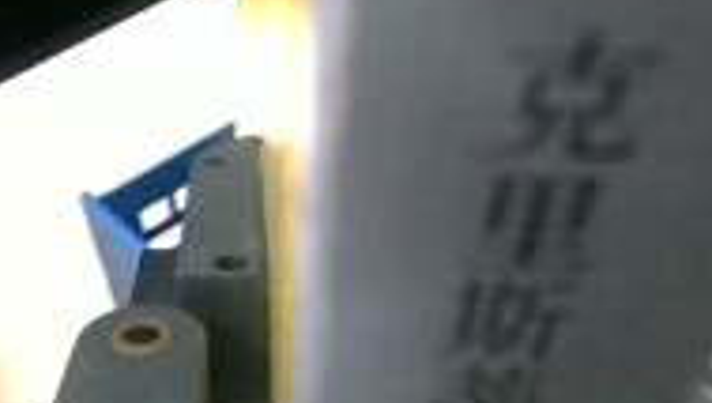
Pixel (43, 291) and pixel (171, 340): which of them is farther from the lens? pixel (43, 291)
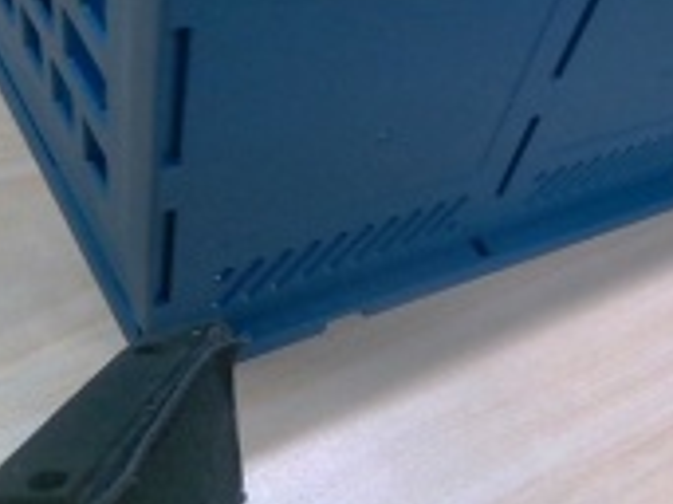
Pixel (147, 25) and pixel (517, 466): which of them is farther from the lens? pixel (517, 466)
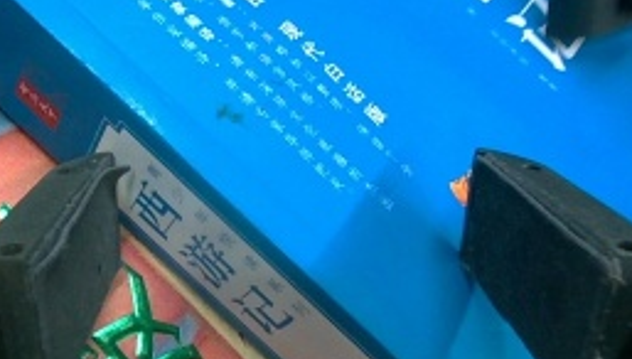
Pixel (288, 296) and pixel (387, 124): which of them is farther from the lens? pixel (387, 124)
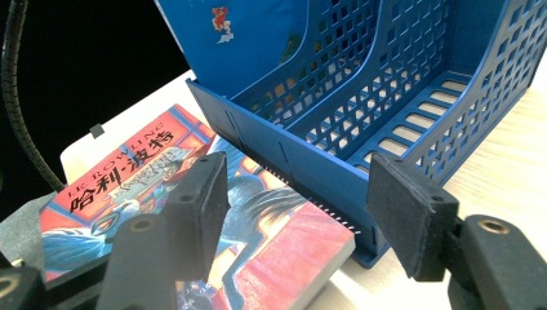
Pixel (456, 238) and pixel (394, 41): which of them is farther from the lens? pixel (394, 41)
